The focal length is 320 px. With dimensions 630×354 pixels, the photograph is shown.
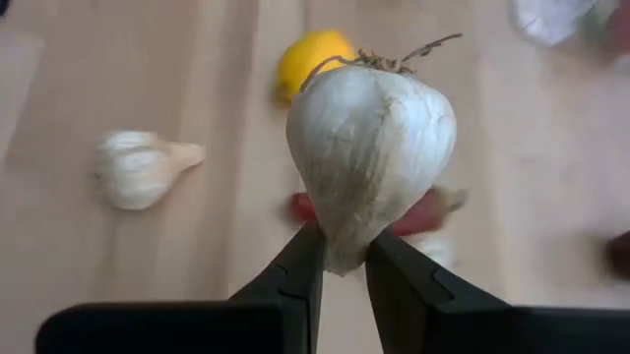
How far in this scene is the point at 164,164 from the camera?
0.192m

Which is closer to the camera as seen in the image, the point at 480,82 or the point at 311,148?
the point at 311,148

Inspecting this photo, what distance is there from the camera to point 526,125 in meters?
0.340

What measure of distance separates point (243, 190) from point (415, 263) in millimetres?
172

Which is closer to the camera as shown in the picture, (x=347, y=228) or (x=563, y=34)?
(x=347, y=228)

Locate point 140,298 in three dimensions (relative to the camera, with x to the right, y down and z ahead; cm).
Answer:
(-10.8, 7.3, 19.3)

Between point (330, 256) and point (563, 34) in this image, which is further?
point (563, 34)

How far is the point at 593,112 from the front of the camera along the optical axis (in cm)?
38.3

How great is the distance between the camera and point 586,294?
303 mm

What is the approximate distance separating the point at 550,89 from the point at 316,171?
41.2 centimetres

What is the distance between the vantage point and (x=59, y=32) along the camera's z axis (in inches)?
8.62

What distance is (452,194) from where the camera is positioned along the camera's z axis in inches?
11.22

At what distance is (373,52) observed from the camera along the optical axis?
11.81 inches

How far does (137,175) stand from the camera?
17.9cm

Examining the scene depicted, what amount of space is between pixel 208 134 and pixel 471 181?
233mm

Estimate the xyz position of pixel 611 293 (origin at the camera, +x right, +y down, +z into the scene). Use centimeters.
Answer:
(28.9, 11.4, 31.3)

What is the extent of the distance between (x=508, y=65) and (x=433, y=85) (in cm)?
11.6

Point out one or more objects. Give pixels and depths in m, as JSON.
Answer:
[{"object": "garlic bulb", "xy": [371, 155], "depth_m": 0.068}]
